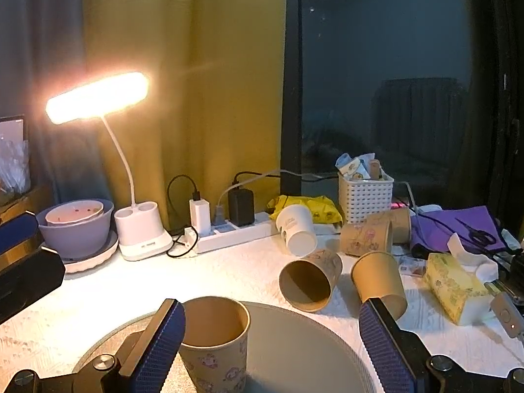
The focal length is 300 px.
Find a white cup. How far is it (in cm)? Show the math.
Pixel: (297, 228)
Edge pixels: (281, 237), (313, 224)
Size in pixels = sqrt((313 - 281)^2 + (237 - 224)^2) = 35 px
Real size ≈ 6.0 cm
Depth = focal length * real size / size in pixels = 300 * 6.0 / 35 = 51.4 cm
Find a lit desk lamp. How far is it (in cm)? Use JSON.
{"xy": [139, 214], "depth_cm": 53.9}
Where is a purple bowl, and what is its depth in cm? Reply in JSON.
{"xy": [78, 226], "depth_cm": 43.6}
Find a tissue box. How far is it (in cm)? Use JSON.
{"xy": [455, 287], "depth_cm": 34.3}
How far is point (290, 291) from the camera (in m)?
0.410
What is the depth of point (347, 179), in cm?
58.3
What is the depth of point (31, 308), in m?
0.344
